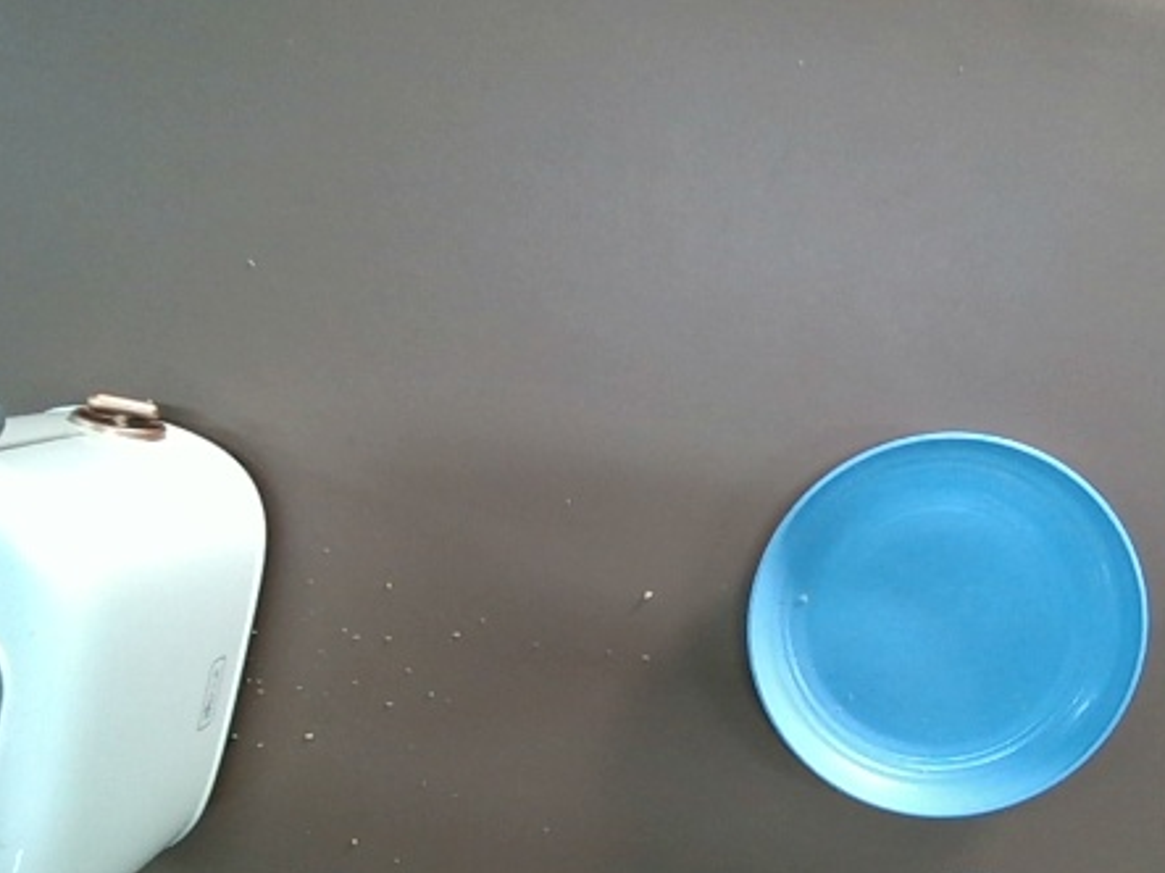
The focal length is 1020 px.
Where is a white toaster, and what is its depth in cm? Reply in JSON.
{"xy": [27, 690], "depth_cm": 37.1}
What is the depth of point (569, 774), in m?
0.55
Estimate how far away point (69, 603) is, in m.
0.37
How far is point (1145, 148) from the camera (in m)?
0.50
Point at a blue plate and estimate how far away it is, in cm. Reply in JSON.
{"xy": [950, 621], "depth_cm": 52.8}
